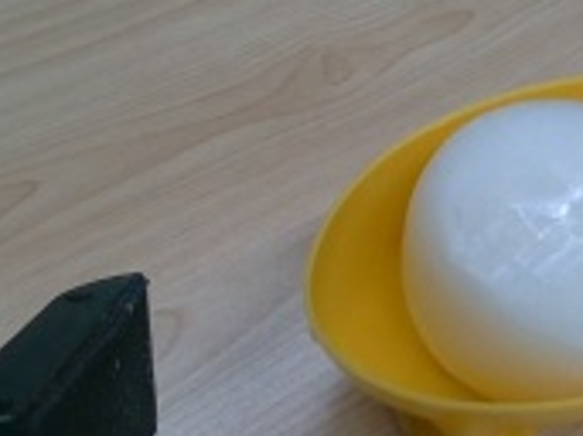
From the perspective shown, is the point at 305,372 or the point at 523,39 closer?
the point at 305,372

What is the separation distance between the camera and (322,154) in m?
0.236

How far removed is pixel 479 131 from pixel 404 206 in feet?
0.077

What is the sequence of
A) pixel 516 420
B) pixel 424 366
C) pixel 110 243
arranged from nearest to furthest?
pixel 516 420 < pixel 424 366 < pixel 110 243

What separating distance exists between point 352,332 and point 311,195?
82 mm

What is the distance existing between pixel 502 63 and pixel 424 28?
3.1cm

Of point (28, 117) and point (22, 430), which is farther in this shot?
point (28, 117)

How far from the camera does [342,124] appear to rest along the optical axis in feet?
0.797

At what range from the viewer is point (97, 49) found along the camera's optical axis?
10.36 inches

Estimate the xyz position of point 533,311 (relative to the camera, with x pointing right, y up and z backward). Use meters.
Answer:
(0.045, -0.017, -0.134)

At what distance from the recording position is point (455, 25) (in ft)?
0.886

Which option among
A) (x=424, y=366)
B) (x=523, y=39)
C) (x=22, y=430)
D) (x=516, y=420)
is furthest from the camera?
(x=523, y=39)

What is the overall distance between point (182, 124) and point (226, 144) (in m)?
0.017

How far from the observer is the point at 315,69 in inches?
10.13

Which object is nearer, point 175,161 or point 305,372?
point 305,372

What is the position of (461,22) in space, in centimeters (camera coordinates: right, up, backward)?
(6.2, 7.1, -27.2)

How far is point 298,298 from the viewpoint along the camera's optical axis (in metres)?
0.206

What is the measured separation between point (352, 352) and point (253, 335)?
59 millimetres

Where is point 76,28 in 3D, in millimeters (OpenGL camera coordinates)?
(-74, 65, -269)

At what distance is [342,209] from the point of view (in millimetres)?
157

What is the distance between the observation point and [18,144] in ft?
0.782

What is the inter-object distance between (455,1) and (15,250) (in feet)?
0.580

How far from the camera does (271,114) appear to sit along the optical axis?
9.68 inches
